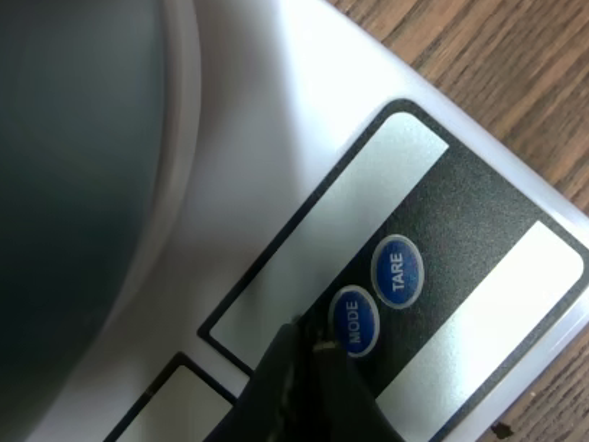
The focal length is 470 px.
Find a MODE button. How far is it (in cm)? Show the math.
Pixel: (354, 322)
Endpoints: (349, 287), (363, 356)
Size in pixels = sqrt((363 - 349)^2 + (356 - 287)^2) = 70 px
Actual size: about 1.6 cm
Distance = focal length * actual size / size in pixels = 470 * 1.6 / 70 = 10.7 cm
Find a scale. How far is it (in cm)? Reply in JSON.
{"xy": [285, 83], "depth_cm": 10.1}
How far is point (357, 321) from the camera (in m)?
0.101
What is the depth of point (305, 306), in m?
0.102
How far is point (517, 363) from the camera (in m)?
0.100
